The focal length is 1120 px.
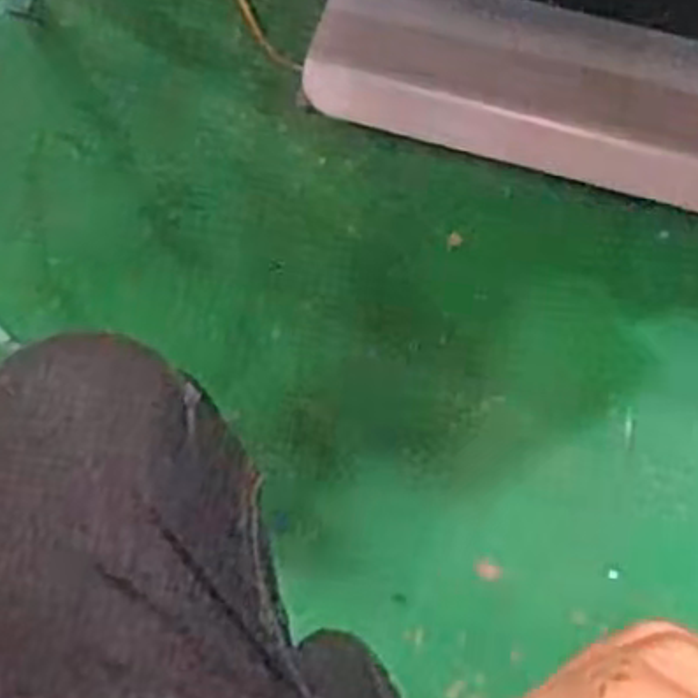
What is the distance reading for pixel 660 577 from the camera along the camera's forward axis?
121.1 centimetres

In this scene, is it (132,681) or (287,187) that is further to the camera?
(287,187)

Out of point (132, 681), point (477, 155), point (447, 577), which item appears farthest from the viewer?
point (477, 155)

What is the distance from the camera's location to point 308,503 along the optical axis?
1.195 m

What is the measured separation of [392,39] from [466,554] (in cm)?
57.6

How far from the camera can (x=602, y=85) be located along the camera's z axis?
1258 mm

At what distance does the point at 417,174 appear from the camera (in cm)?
132.8

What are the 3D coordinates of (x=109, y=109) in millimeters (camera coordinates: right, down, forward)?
(-285, -290, 1383)

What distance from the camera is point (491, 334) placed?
1.277m

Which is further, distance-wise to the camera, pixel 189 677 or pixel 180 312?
pixel 180 312

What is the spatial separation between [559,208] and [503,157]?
0.091 metres

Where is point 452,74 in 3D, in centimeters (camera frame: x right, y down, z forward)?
(12.0, -32.1, 128.9)

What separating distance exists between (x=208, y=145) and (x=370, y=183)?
0.197 m

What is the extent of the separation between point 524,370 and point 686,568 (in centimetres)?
27.5

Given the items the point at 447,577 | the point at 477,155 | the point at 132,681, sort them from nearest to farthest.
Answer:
1. the point at 132,681
2. the point at 447,577
3. the point at 477,155

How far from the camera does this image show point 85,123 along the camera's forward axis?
136.9 cm

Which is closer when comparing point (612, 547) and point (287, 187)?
point (612, 547)

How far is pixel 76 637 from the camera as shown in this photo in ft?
1.686

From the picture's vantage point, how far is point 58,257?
4.258 feet

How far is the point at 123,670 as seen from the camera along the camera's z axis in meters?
0.518

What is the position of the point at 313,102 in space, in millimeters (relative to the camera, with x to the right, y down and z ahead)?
(-41, -283, 1287)

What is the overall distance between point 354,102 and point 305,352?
0.294 metres

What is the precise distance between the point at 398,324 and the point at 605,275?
0.244 m
